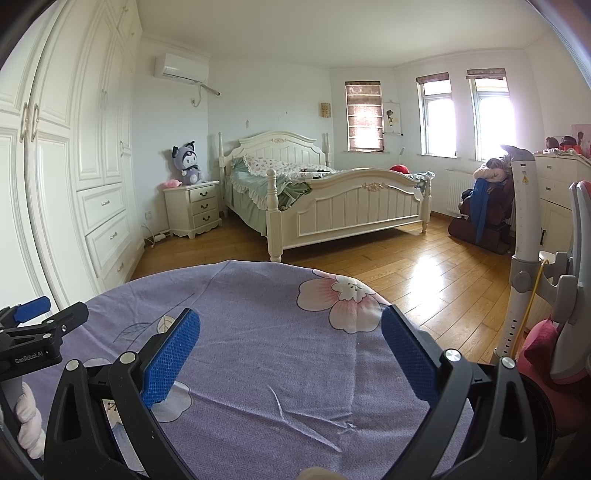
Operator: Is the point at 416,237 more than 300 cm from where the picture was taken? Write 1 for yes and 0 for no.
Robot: 0
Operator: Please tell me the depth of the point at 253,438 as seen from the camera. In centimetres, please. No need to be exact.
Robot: 13 cm
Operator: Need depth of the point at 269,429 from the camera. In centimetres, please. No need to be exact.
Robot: 14 cm
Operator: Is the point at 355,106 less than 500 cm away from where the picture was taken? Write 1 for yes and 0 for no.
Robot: 1
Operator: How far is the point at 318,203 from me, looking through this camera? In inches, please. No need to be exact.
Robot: 64 in
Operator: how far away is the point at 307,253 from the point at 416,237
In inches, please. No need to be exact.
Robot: 49 in
